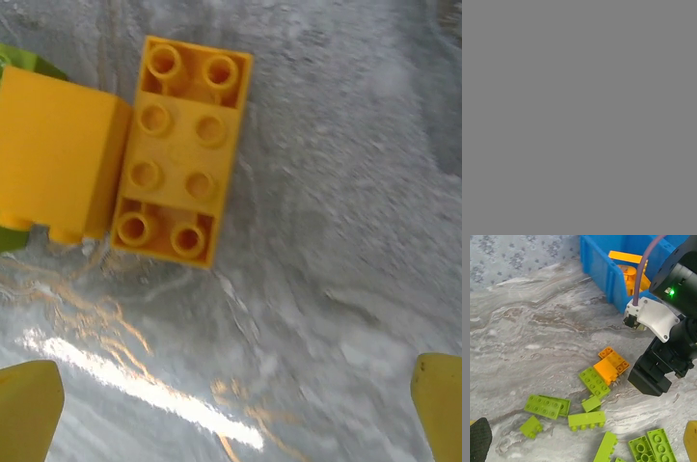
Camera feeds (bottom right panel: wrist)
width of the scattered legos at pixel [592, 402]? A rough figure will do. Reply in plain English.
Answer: The real width of the scattered legos at pixel [592, 402] is roughly 2 cm.
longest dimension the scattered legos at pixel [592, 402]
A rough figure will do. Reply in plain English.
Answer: Lengthwise, the scattered legos at pixel [592, 402] comes in at around 3 cm.
